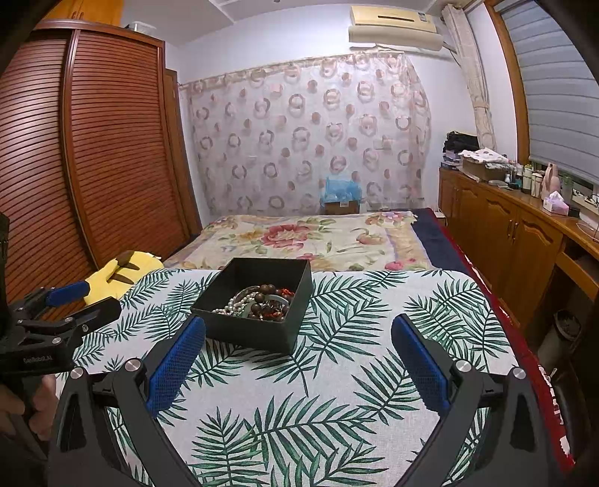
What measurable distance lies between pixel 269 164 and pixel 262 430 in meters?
2.16

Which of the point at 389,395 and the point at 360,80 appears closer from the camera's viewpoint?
the point at 389,395

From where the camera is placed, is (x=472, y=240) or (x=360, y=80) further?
(x=360, y=80)

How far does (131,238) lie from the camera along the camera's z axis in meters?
0.92

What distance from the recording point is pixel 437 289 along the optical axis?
0.31m

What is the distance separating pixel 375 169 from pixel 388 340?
2008 mm

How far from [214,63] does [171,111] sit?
1.12m

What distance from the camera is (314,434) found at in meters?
0.16

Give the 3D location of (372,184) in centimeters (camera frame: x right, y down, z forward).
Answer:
(68.6, -55.9, 203.8)

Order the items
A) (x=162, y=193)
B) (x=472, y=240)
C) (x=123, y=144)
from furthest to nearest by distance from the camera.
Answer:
1. (x=472, y=240)
2. (x=162, y=193)
3. (x=123, y=144)

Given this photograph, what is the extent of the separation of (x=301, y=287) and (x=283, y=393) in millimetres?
133

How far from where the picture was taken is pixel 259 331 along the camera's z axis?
0.24 m

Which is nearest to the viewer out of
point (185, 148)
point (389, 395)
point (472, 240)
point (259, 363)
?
point (389, 395)

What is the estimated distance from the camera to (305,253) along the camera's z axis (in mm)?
1079

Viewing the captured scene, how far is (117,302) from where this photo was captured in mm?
135

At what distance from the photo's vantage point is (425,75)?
4.902 feet

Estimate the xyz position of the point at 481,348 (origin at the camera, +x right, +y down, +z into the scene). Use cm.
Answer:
(22.3, 12.5, 19.3)

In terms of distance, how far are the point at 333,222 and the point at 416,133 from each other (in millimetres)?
1291

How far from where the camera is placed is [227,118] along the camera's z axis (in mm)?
1937

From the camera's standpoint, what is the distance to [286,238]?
127.4 centimetres

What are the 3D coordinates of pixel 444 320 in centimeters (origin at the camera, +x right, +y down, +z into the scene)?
(19.5, 10.0, 25.2)

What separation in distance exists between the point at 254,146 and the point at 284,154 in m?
0.30

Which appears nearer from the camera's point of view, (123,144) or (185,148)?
(123,144)
